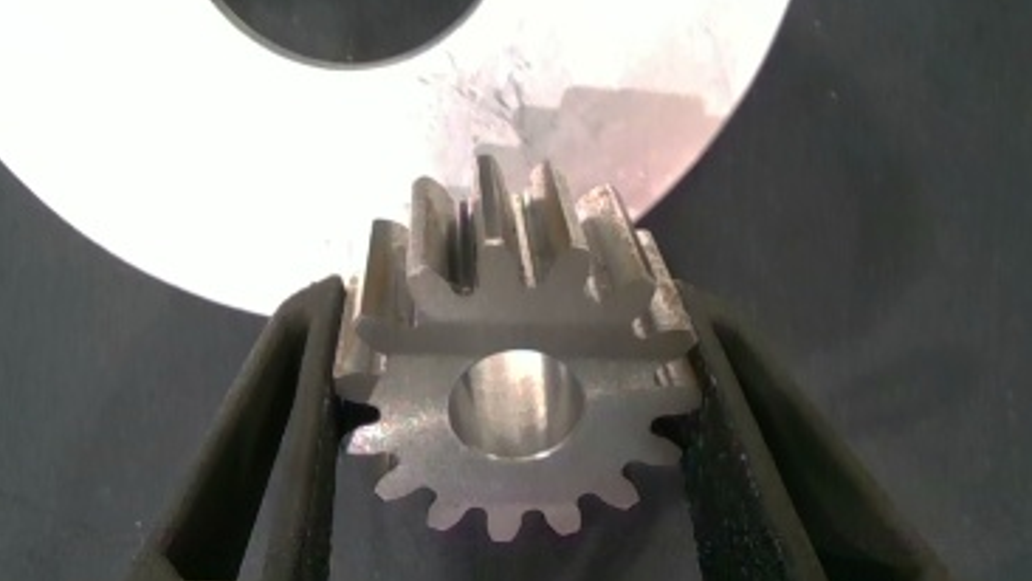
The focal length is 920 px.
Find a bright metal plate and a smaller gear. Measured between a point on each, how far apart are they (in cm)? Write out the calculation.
Bright metal plate: pixel (88, 88), depth ≈ 14.8 cm
Smaller gear: pixel (514, 384), depth ≈ 11.2 cm
Difference across the image ≈ 8.0 cm
Depth difference = 14.8 - 11.2 = 3.6 cm
Distance = sqrt(difference across the image^2 + depth difference^2) = sqrt(8.0^2 + 3.6^2) = 8.8 cm
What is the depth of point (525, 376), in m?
0.112
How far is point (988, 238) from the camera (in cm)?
17.2
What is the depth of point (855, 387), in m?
0.185
